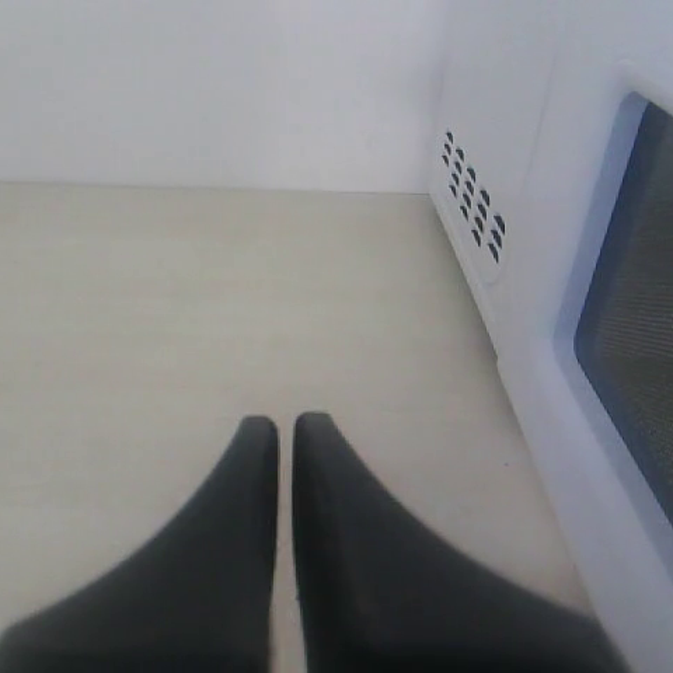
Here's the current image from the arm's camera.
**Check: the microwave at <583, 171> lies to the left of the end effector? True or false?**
False

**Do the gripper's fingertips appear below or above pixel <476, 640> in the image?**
The gripper's fingertips appear above pixel <476, 640> in the image.

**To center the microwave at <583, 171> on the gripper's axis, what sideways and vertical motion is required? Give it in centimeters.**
Go 12.6 cm to the right and 2.1 cm up.

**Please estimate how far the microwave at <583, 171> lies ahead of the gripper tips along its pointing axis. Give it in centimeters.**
19.9 cm from the fingertips.

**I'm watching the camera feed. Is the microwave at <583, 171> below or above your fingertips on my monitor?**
In the picture, the microwave at <583, 171> is above the fingertips.

